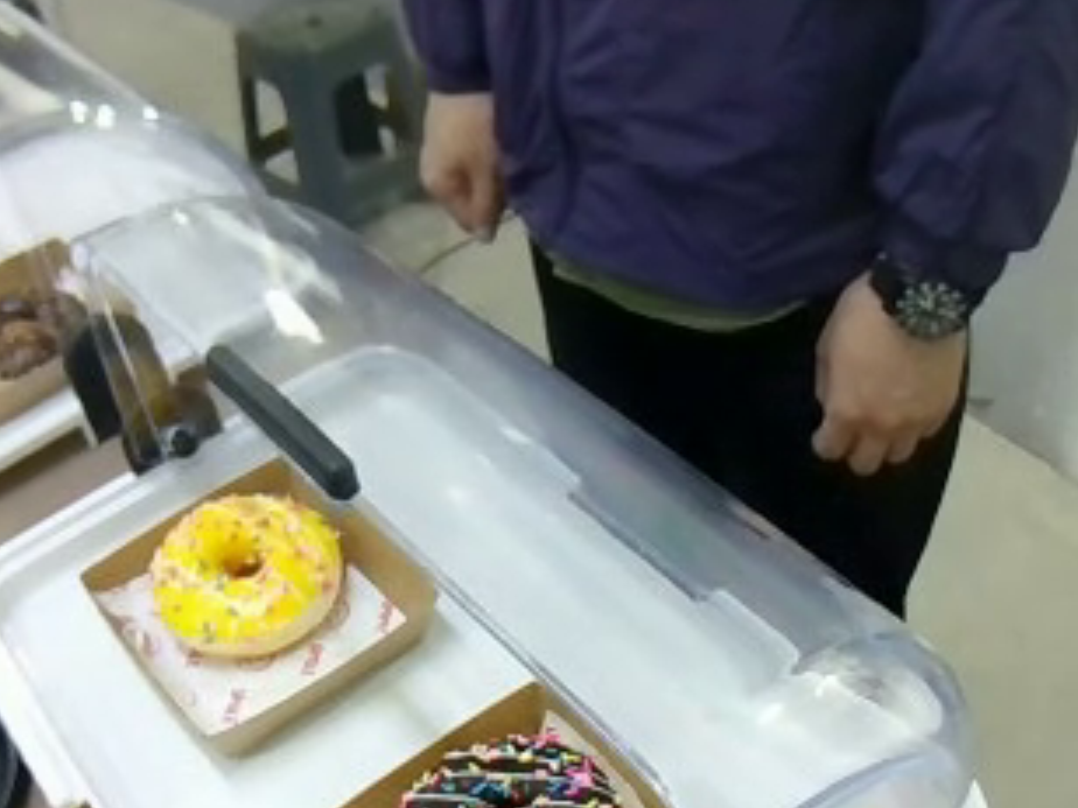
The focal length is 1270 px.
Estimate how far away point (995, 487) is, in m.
1.793
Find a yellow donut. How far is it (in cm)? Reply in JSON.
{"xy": [246, 575], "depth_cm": 62.8}
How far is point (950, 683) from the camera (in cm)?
39.1
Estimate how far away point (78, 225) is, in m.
0.606
